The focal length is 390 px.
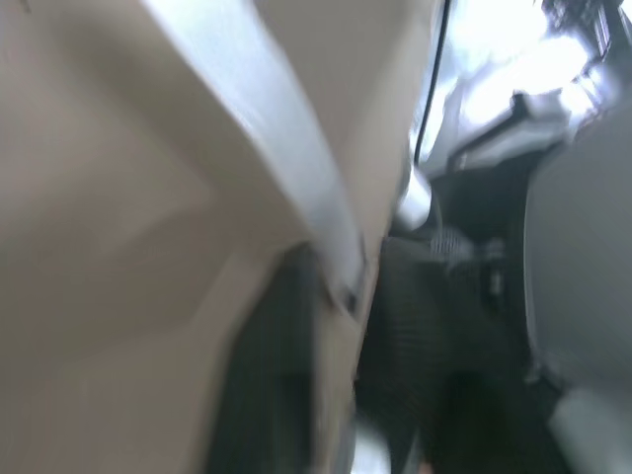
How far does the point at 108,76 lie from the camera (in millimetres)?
114

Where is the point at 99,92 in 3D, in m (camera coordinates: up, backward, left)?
(0.042, -0.113, 0.065)

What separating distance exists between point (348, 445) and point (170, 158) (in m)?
0.088

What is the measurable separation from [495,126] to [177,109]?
85.7 cm

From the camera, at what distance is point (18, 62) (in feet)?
0.341

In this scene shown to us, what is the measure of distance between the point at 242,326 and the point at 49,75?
0.307ft

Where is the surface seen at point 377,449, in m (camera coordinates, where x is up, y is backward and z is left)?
(-0.041, -0.074, -0.011)

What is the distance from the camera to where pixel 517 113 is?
2.563ft

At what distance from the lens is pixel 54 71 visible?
0.109 meters

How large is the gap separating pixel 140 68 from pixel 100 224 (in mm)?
50

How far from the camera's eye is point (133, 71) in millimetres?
114

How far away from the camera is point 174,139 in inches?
4.44

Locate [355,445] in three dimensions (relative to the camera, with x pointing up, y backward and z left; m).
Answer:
(-0.044, -0.080, -0.007)

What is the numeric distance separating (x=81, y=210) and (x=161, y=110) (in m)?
0.037

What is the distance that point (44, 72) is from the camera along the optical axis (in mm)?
107

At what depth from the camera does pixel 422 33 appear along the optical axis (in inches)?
7.59

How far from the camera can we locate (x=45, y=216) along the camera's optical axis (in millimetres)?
94
